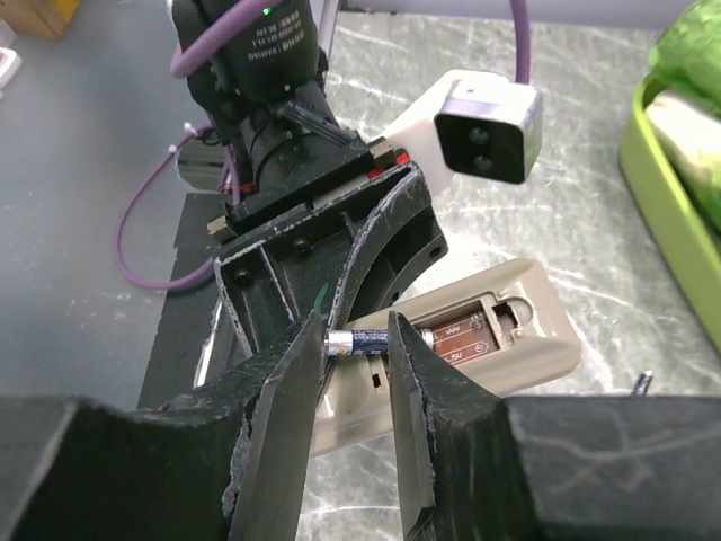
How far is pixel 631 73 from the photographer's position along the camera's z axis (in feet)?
1.808

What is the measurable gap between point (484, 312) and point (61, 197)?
496 millimetres

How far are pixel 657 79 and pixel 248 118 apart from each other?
404 mm

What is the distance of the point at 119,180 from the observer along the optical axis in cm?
48.9

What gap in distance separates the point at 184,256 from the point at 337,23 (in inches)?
14.66

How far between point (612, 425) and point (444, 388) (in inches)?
2.05

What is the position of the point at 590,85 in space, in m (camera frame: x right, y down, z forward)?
(0.275, -0.227, 0.544)

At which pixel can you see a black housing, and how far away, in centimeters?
(268, 32), 20.3 centimeters

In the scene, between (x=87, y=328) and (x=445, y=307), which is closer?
(x=445, y=307)

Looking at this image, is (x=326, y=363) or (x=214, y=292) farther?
(x=214, y=292)

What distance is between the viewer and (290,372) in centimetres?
9.8

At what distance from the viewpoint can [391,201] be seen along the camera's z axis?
0.613 feet

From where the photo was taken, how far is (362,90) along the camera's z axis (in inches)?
21.37

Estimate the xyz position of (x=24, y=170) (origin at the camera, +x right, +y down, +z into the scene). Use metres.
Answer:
(-0.389, -0.110, 0.495)

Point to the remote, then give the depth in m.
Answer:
(539,358), 0.175 m

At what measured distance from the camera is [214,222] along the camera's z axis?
0.637 ft

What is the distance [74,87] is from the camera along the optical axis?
1.772 ft

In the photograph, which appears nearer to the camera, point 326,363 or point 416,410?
point 416,410

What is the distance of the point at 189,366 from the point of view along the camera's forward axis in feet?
1.350
